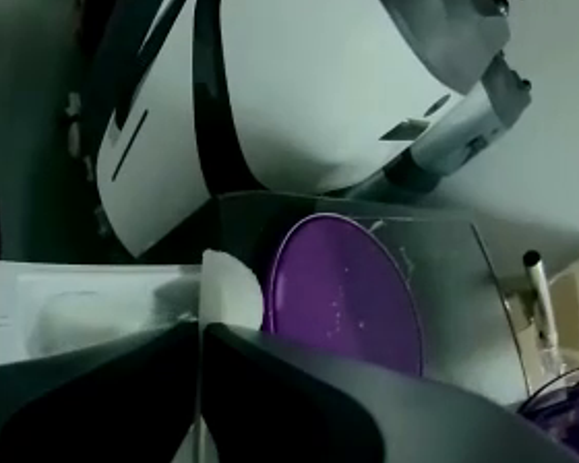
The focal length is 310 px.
Q1. Estimate depth: the detergent drawer at [48, 319].
A) 233 millimetres
B) 391 millimetres
C) 139 millimetres
D) 657 millimetres
A1. C

Q2. Estimate depth: the spot at pixel [17, 42].
A) 325 millimetres
B) 880 millimetres
C) 535 millimetres
A2. B

Q3. Estimate depth: the spot at pixel [44, 238].
A) 766 millimetres
B) 3621 millimetres
C) 1665 millimetres
D) 352 millimetres
A3. A

